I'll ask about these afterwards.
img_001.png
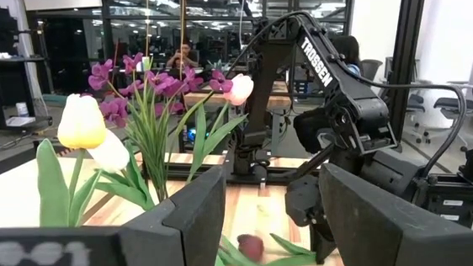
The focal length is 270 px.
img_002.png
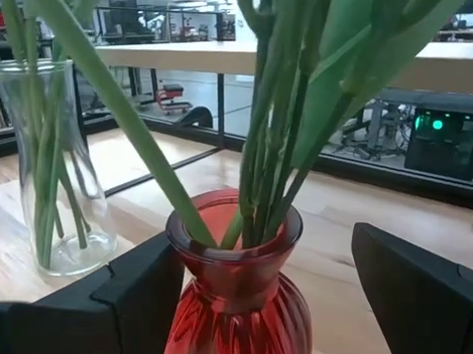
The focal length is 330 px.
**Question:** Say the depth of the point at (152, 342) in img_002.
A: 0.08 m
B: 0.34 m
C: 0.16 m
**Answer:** A

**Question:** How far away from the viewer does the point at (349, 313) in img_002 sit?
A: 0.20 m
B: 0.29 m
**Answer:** A

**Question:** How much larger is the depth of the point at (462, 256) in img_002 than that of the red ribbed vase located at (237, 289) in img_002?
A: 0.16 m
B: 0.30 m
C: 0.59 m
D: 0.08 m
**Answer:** A

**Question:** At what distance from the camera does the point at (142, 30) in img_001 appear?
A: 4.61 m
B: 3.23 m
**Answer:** A

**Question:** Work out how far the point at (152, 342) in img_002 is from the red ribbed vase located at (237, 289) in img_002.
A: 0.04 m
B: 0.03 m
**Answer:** B

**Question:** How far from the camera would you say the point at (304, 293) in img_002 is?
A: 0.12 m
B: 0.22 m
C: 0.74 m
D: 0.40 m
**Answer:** B

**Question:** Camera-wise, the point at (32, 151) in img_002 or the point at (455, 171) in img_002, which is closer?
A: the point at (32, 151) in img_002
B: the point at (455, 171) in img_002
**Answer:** A

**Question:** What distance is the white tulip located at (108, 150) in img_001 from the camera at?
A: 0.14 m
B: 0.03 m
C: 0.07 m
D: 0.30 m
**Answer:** D

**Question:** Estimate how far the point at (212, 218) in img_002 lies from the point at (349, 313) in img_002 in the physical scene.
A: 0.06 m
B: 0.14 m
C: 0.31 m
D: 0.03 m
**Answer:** B

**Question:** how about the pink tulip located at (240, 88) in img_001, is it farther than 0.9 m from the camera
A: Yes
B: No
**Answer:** B

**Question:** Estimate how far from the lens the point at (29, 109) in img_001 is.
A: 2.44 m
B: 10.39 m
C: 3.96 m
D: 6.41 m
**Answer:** C

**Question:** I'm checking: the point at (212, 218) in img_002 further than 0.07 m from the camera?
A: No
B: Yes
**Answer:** B

